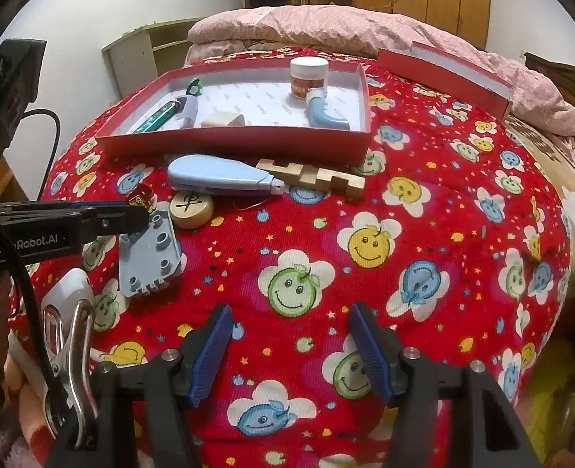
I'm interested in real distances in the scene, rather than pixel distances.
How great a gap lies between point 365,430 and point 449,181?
18.5cm

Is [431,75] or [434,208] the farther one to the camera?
[431,75]

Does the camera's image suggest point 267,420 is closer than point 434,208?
Yes

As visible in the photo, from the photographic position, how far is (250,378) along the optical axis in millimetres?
101

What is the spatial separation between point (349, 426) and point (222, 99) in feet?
1.05

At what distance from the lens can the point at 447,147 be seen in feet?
0.61

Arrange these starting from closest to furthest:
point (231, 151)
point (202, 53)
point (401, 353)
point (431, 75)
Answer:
point (401, 353) < point (231, 151) < point (431, 75) < point (202, 53)

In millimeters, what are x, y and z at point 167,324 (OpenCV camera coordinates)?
(-69, 50, 117)

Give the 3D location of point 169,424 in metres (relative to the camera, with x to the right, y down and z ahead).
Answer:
(-0.031, 0.049, 0.042)

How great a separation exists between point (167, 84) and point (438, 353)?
43.5cm

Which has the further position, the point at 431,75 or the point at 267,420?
the point at 431,75

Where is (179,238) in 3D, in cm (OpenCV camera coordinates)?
(-7.2, 0.3, 14.8)

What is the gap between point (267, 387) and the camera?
0.323ft

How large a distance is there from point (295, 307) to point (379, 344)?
0.05 m

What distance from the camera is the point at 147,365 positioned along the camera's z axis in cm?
6.4

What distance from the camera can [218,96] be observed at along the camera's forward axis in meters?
0.26

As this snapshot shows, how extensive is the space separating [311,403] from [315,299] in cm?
5.4

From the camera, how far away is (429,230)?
13.8 centimetres

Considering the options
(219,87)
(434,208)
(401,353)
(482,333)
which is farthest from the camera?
(219,87)

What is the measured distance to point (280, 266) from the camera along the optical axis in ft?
0.44

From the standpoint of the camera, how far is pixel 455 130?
0.696 ft

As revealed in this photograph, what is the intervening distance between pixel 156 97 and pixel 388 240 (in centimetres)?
35.1

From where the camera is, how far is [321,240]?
0.14 meters
